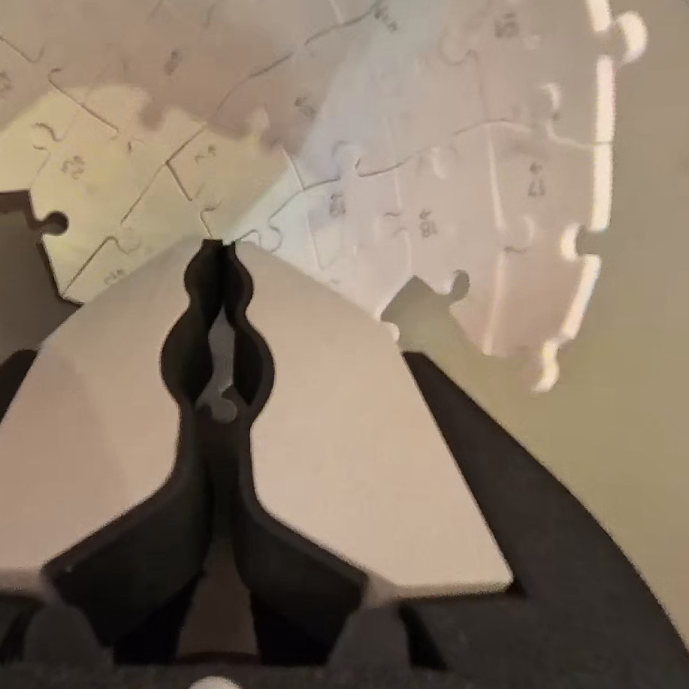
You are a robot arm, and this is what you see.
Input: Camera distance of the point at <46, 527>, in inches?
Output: 2.5 inches.
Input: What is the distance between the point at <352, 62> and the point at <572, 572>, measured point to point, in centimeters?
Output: 9.3 centimeters.
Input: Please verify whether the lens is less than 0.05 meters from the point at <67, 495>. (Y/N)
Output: N.
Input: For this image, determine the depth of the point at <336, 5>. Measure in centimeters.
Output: 11.0 centimeters.
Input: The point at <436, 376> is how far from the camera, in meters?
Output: 0.096 meters.
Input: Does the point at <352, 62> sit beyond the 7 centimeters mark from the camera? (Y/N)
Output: Y.
